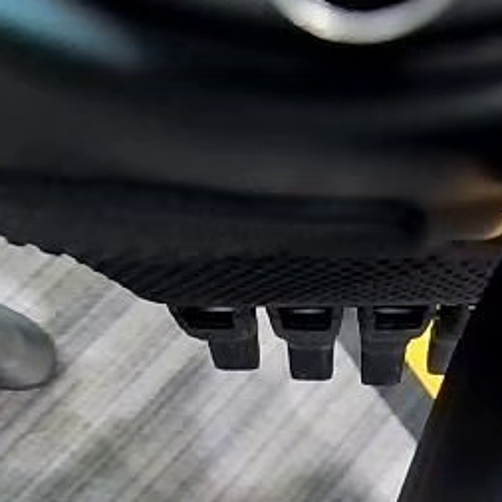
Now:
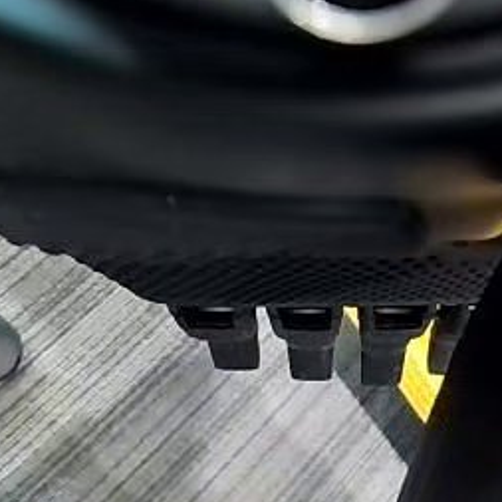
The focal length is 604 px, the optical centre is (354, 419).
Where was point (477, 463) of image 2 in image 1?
on the gripper
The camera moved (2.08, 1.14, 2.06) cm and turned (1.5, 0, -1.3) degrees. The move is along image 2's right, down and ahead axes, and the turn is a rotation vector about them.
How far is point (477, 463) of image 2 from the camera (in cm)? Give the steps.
Match in image 1: it moves with the camera, so can't triangulate
Depth ≈ 7.3 cm
